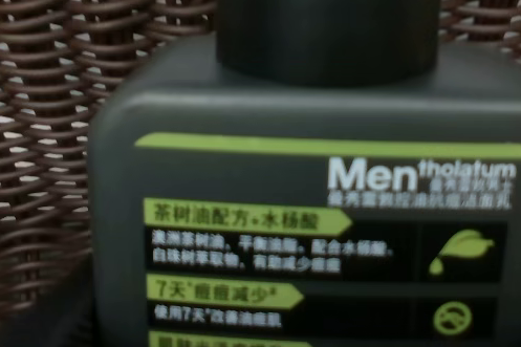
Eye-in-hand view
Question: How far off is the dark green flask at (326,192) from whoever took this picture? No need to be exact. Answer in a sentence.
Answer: The distance from the camera to the dark green flask at (326,192) comes out to 7 cm.

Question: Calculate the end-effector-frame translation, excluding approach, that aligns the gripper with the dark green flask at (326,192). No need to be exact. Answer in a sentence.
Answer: Aligning the claw with the dark green flask at (326,192) in the tool frame takes 0 cm right and 4 cm up.

